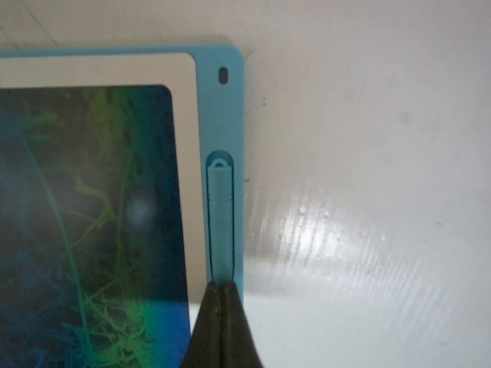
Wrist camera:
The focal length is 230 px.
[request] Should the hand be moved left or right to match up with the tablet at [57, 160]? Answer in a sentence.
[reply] Aligning the TCP with the tablet at [57, 160] requires a shift to the left.
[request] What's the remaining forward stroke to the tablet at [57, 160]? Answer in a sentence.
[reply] The fingertips would come level with the tablet at [57, 160] after a forward move of 1.0 cm.
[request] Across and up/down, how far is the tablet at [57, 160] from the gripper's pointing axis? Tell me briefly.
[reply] The gripper should go 5.8 cm left and 5.4 cm up.
